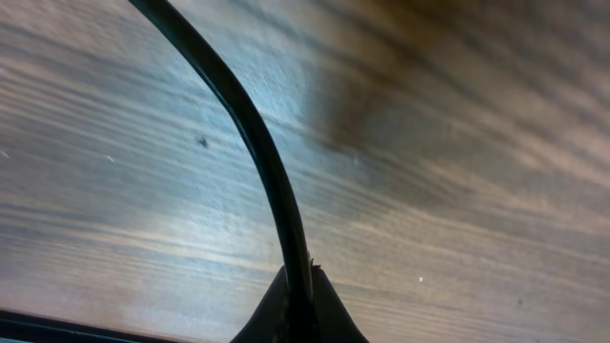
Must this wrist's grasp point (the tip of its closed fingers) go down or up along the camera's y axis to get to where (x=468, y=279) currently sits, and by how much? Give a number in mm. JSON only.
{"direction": "down", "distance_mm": 23}

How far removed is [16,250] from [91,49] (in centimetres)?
16.5

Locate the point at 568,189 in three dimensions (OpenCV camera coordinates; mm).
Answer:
(92, 6, 107)

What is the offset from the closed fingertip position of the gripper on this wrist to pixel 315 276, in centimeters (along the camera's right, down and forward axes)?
(0.4, -0.5, -1.2)

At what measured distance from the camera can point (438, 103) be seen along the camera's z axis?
0.287 ft

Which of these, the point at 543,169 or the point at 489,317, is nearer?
the point at 543,169

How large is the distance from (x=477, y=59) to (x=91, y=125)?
0.392 ft

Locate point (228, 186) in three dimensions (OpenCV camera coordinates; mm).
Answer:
(-31, 6, 122)

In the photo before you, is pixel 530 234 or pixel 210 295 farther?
pixel 210 295

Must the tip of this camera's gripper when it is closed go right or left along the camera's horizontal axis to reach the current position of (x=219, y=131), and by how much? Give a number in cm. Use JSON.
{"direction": "left", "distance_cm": 2.7}

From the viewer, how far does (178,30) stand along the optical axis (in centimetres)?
6.5

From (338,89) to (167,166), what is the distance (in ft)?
0.233

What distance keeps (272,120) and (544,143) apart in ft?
0.276

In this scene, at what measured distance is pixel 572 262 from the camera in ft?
0.462

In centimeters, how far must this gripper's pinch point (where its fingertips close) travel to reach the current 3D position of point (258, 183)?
4.1

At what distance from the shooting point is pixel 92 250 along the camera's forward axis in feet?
0.560

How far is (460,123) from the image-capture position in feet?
0.300

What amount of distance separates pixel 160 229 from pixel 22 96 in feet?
0.249

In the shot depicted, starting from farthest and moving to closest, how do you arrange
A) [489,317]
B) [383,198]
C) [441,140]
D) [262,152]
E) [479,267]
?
[489,317]
[479,267]
[383,198]
[441,140]
[262,152]

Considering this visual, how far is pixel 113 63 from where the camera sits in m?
0.086

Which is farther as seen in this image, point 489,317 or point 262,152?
point 489,317

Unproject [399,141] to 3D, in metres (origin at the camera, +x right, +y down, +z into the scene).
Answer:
(0.030, -0.010, 0.098)

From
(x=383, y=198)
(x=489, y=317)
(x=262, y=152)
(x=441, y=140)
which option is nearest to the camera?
(x=262, y=152)

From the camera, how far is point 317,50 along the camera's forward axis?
79 mm

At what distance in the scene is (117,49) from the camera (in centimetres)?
8.3

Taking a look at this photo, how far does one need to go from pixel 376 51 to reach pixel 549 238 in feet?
0.378

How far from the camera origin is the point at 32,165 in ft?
0.401
